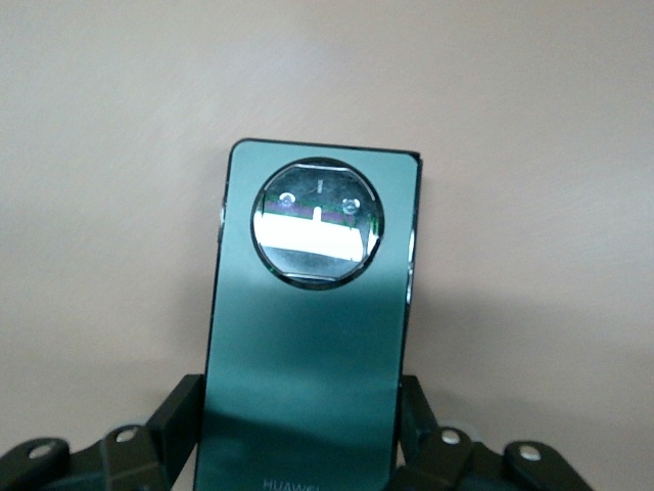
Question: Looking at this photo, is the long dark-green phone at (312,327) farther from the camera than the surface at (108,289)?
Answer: No

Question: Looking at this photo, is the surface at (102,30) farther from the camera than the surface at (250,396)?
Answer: Yes

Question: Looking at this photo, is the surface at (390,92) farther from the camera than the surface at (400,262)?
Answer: Yes

